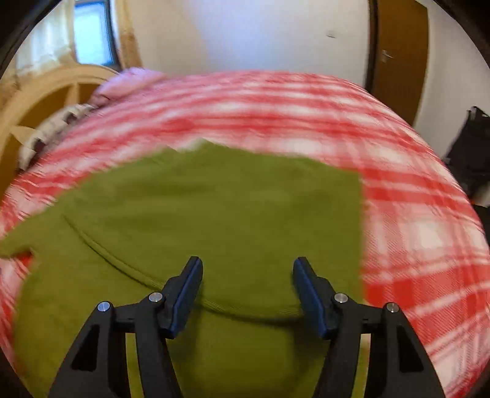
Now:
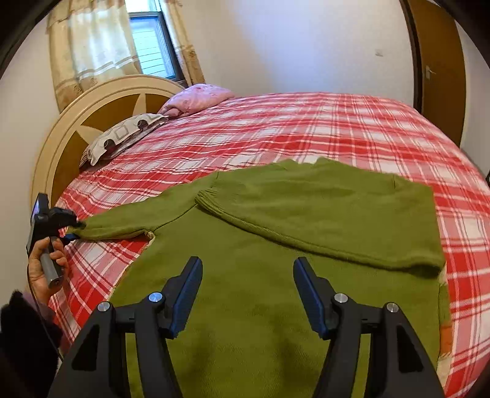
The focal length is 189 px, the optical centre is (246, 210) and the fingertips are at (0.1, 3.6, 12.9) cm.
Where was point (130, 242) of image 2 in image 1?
[26, 259]
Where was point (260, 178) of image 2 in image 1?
[122, 178]
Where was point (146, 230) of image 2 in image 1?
[31, 248]
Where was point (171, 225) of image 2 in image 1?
[46, 243]
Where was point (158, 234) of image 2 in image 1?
[39, 251]
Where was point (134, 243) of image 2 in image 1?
[28, 260]
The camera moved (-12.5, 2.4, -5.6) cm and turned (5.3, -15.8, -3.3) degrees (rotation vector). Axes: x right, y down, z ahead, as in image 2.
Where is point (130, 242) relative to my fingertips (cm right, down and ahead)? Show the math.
In image 1: (26, 259)
Lens distortion: too large to triangulate
Depth ≈ 27.2 cm
Right of the camera ≈ -19.8 cm
Down from the camera ≈ 5.4 cm
Offset = (right, down, depth) - fingertips = (-19.8, 5.4, 27.2) - (0.1, 3.6, 12.9) = (-19.9, 1.8, 14.3) cm
Between the fingers? no
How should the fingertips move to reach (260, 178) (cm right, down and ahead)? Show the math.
In image 1: (122, 178)
Lens distortion: too large to triangulate
Depth ≈ 32.6 cm
Right of the camera = (x - centre x) * depth / focal length = (260 - 246) * 32.6 / 189 = 2.4 cm
Down from the camera = (y - centre y) * depth / focal length = (178 - 210) * 32.6 / 189 = -5.5 cm
Offset = (right, down, depth) - fingertips = (2.4, -5.5, 32.6) - (0.1, 3.6, 12.9) = (2.3, -9.1, 19.7) cm
Between the fingers? no
